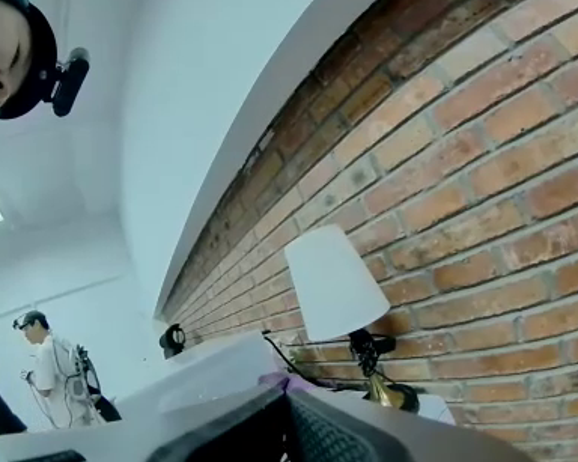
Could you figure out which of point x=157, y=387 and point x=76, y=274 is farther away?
point x=76, y=274
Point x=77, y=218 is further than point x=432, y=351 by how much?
2147 mm
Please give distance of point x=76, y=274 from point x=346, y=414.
3512 mm
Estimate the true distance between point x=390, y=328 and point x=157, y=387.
464 mm
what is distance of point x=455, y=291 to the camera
330 mm
